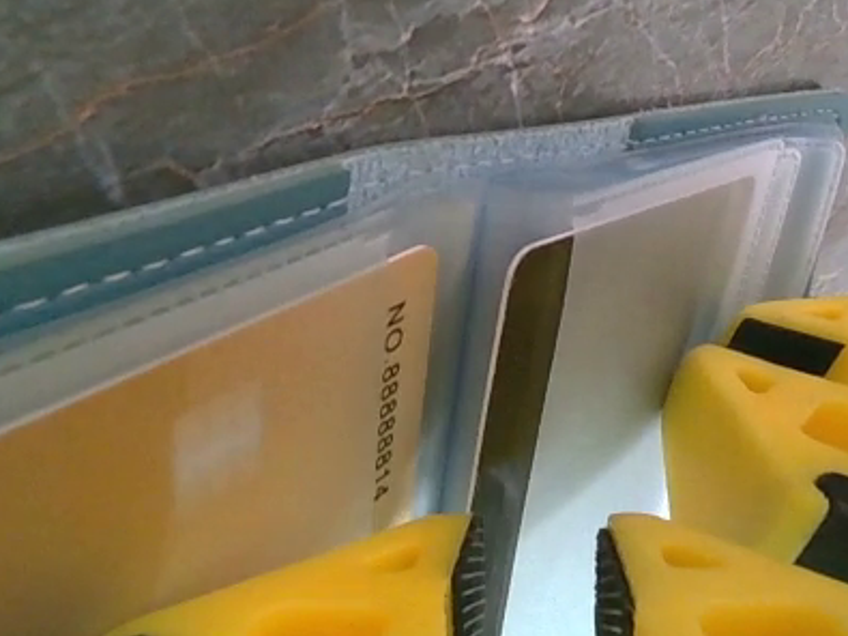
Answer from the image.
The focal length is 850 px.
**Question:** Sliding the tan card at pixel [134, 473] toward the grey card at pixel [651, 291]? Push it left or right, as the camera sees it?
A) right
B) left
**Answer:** A) right

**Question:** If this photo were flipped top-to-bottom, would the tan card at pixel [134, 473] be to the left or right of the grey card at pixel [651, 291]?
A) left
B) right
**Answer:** A) left

